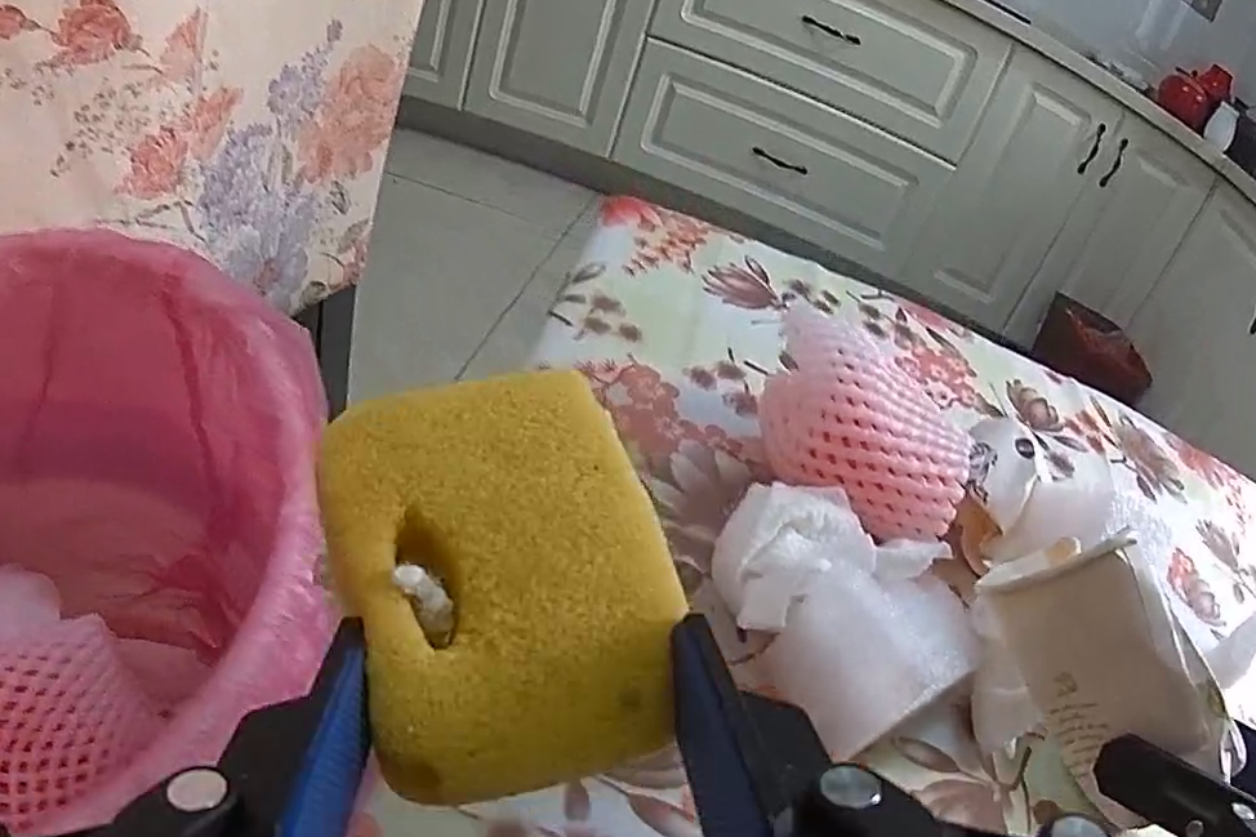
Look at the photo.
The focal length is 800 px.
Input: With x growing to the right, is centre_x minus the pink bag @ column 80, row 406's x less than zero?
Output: no
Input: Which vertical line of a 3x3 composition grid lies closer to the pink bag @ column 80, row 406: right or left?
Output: left
